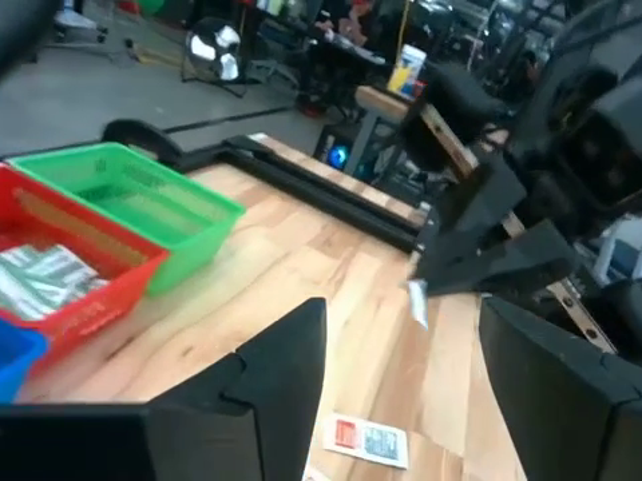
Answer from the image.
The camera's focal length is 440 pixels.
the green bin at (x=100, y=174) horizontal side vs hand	left
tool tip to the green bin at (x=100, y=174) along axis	31.3 cm
